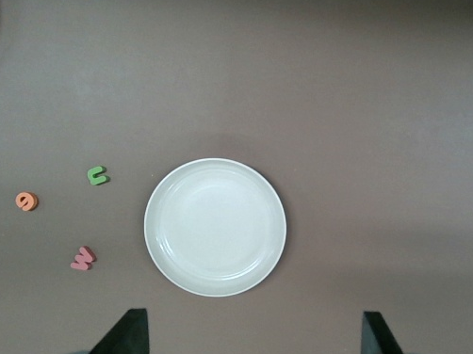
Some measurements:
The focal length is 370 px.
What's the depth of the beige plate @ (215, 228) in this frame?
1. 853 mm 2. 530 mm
2.
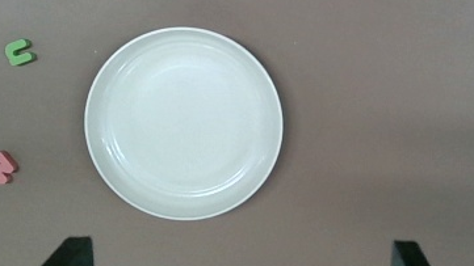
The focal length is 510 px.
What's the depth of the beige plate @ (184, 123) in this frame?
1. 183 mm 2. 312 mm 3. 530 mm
3.
